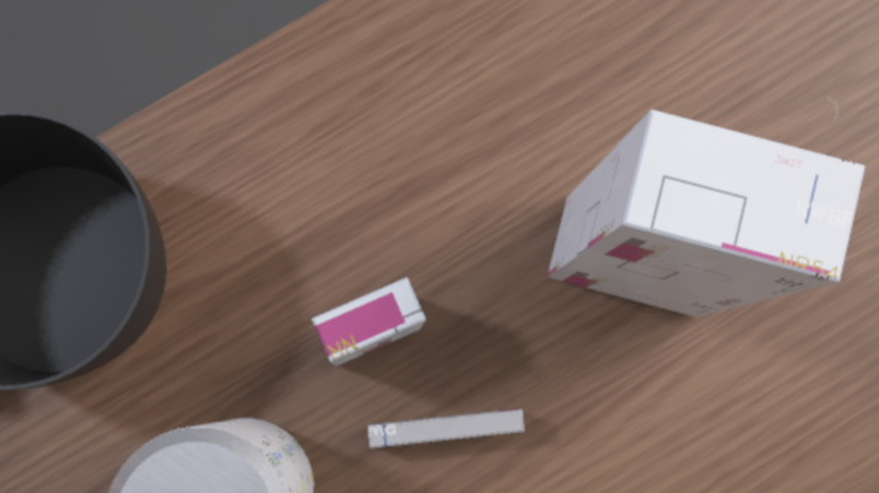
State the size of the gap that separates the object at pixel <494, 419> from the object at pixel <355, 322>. about 26 mm
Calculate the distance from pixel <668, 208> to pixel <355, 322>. about 126 mm
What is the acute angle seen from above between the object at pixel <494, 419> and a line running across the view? about 6°
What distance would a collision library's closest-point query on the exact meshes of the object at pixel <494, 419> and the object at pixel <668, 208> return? about 54 mm
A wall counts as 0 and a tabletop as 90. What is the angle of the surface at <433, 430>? about 90°
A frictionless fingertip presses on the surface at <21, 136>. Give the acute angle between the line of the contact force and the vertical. about 86°
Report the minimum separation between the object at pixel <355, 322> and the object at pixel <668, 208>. about 55 mm
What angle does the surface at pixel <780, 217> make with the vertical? about 90°
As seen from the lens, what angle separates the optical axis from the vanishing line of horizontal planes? about 82°
